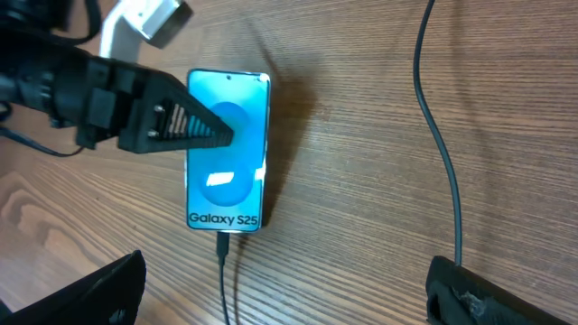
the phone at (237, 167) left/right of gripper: left
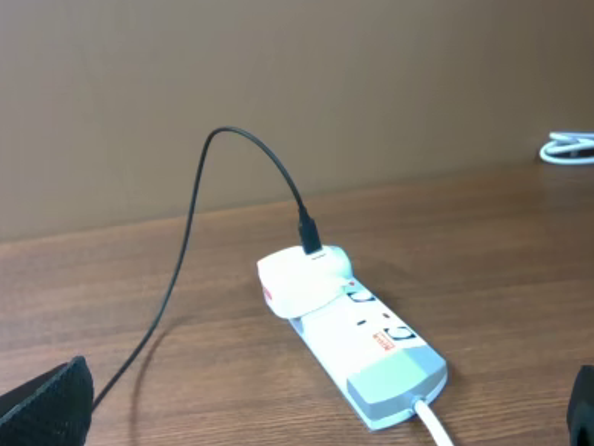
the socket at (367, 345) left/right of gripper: right
